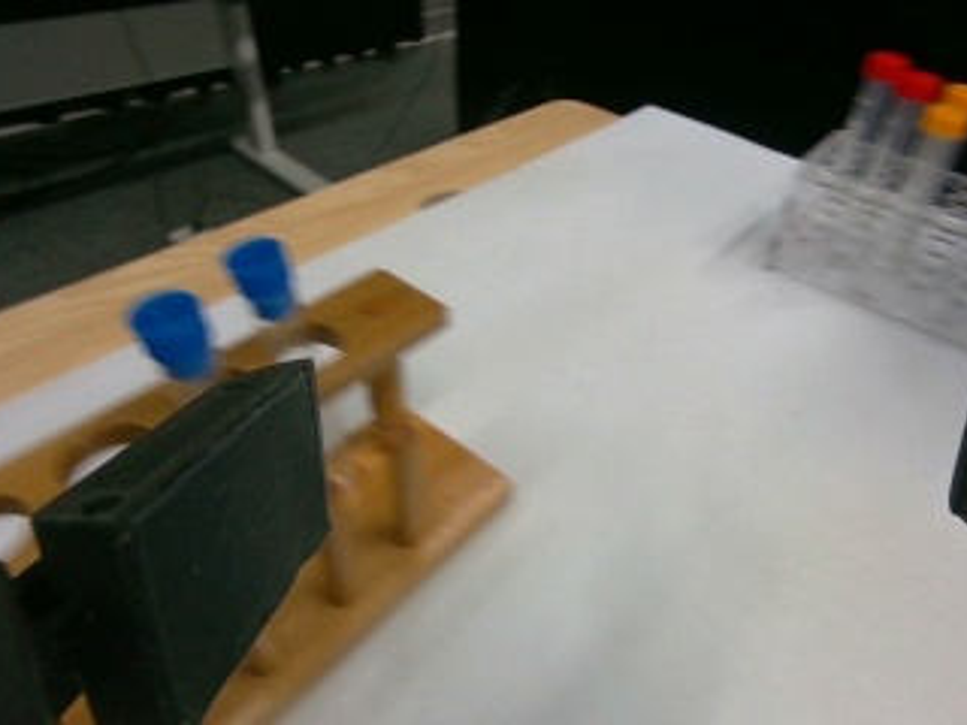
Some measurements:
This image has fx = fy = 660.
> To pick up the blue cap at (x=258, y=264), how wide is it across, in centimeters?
1.3 cm
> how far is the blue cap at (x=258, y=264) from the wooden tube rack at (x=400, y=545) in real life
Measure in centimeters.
11.3 cm
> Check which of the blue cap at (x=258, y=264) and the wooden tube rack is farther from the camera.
the wooden tube rack
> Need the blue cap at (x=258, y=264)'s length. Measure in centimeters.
2.2 cm
